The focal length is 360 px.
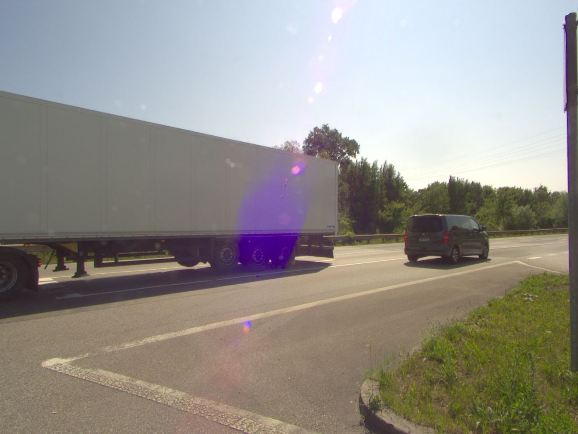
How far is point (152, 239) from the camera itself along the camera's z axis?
378 inches

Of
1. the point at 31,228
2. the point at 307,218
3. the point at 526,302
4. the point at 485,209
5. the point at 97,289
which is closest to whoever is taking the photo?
the point at 526,302

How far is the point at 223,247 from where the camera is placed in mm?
10735

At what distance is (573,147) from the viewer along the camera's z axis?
327cm

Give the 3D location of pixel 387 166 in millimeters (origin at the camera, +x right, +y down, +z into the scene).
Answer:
(16153, -8046, 60744)

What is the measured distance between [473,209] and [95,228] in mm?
77686

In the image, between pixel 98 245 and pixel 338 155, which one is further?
pixel 338 155

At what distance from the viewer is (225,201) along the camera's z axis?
35.3 feet

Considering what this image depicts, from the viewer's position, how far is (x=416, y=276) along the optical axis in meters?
11.1

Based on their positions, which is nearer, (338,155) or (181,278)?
(181,278)

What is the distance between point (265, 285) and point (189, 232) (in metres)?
2.53

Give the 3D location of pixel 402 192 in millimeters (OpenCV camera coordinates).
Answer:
(18162, -3782, 59153)

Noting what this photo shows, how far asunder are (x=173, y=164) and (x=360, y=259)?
10.1 m

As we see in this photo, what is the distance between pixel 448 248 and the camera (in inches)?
538

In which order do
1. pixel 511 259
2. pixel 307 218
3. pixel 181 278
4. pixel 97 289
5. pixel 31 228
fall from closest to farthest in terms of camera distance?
pixel 31 228, pixel 97 289, pixel 181 278, pixel 307 218, pixel 511 259

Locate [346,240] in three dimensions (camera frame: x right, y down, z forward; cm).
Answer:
(421, 170, 2685)

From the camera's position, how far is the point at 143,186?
351 inches

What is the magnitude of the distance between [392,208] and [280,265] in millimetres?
43407

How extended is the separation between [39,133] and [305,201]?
27.9 feet

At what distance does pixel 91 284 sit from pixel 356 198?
151 ft

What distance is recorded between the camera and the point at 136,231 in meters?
8.79

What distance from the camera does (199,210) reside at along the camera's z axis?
397 inches

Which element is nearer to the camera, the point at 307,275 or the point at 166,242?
the point at 166,242
